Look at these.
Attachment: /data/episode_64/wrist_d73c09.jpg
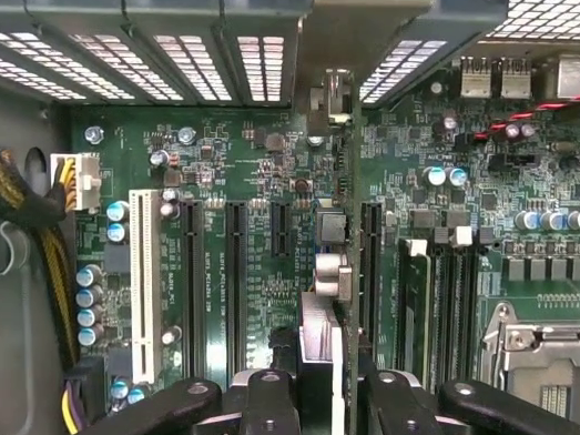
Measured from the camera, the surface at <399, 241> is 203 millimeters away.
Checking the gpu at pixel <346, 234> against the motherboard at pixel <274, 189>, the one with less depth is the gpu.
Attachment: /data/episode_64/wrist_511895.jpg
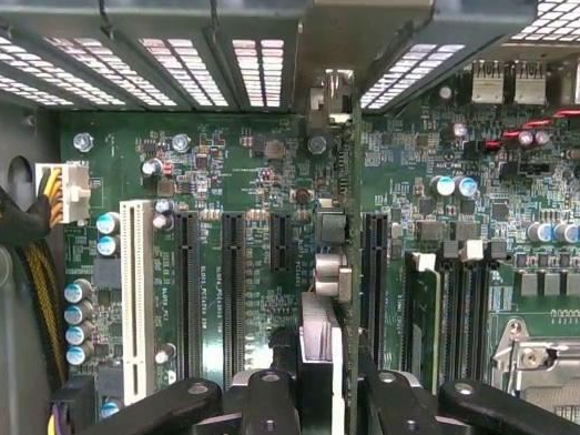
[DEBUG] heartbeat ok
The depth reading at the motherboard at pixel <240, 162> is 188 millimeters.
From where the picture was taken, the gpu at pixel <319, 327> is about 129 millimeters away.
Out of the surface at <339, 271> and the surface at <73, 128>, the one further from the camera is the surface at <73, 128>.
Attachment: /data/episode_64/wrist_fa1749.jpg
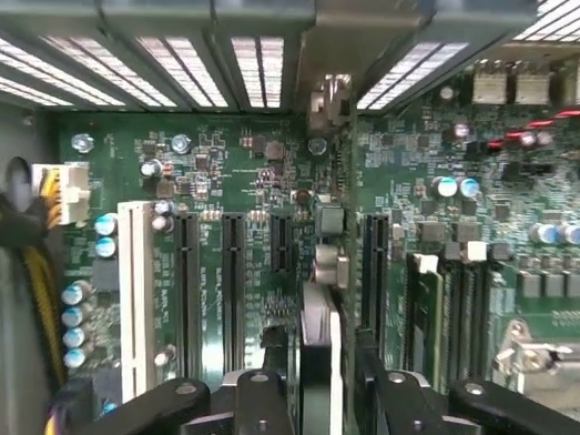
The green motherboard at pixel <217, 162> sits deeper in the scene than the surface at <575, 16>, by 58 millimeters.
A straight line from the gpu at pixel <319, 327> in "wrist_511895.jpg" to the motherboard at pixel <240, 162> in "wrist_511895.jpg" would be 87 millimeters long.
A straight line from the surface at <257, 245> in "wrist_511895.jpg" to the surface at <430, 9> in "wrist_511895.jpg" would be 127 millimeters long.
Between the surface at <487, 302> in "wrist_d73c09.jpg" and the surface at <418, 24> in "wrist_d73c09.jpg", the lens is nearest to the surface at <418, 24> in "wrist_d73c09.jpg".
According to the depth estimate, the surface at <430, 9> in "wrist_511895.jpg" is 83 millimeters from the camera.
